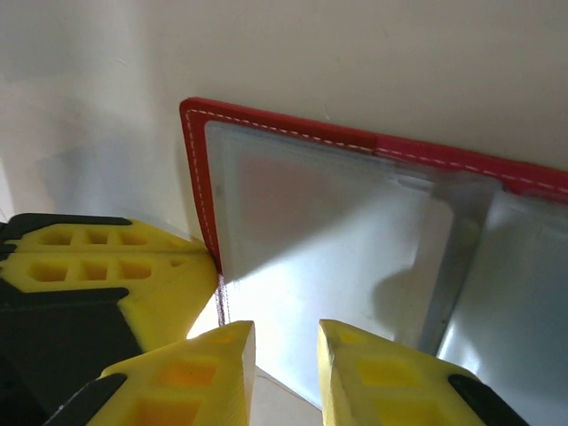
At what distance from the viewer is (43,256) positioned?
4.25 inches

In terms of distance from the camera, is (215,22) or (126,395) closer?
(126,395)

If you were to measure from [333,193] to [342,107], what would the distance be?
0.021 meters

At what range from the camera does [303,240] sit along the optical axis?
0.100 m

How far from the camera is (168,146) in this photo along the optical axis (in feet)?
0.406

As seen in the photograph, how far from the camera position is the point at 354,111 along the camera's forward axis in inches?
3.02

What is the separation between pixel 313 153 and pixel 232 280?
6.5cm

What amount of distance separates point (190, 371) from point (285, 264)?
0.148ft

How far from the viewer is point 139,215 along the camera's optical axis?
0.160 metres

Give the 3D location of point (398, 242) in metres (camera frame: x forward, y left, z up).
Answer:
(0.081, -0.027, -0.007)

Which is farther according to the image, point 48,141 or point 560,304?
point 48,141

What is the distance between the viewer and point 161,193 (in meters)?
0.140

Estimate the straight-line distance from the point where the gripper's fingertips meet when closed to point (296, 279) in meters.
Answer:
0.020

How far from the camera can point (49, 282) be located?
0.324ft

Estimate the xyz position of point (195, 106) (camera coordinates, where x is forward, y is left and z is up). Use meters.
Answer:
(0.103, 0.026, 0.032)

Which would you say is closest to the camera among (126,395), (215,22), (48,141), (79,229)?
(126,395)

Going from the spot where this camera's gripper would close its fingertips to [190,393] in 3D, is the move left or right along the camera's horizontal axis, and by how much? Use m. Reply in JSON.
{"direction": "left", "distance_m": 0.017}

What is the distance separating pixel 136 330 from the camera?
0.102 m

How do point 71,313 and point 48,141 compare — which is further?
point 48,141

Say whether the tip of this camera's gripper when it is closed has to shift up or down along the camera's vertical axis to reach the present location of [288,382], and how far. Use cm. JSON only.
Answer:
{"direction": "down", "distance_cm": 3.6}

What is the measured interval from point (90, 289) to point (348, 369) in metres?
0.076

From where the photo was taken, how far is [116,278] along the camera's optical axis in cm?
10.7

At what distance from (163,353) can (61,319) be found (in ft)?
0.132

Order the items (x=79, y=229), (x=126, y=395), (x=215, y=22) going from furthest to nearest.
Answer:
(x=79, y=229) > (x=215, y=22) > (x=126, y=395)

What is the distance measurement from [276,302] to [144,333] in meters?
0.043

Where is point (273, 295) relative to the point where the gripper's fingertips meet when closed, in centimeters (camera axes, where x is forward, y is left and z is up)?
(2.6, 0.4, 0.5)

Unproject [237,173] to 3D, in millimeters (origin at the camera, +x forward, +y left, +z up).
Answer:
(104, 13, 12)
